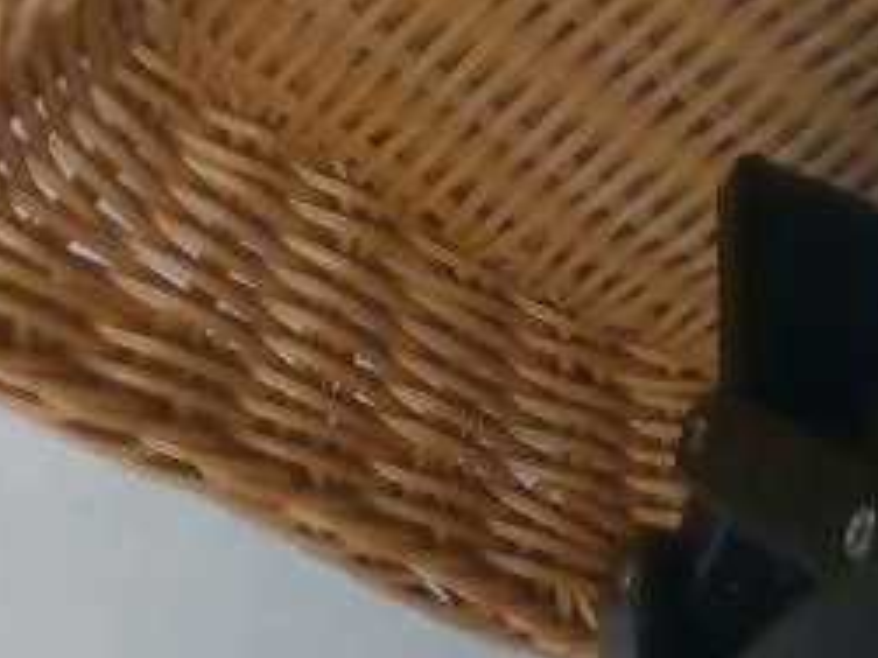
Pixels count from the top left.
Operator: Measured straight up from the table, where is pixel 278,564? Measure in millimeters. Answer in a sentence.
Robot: Its height is 0 millimeters.
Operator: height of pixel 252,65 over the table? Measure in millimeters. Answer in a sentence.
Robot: It's 15 millimeters up.
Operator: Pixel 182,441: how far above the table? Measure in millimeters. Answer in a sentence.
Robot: Its height is 62 millimeters.
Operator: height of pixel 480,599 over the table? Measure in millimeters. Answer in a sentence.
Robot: Its height is 60 millimeters.
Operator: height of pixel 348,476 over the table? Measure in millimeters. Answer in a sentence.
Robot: Its height is 54 millimeters.
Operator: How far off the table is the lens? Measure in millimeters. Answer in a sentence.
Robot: It's 244 millimeters up.
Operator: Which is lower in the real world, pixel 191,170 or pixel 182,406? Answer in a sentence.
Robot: It's pixel 191,170.
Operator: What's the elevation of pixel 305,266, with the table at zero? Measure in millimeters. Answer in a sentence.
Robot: Its height is 29 millimeters.
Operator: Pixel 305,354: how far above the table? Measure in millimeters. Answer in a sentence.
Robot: It's 41 millimeters up.
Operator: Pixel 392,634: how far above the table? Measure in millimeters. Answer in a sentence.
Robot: Its height is 0 millimeters.
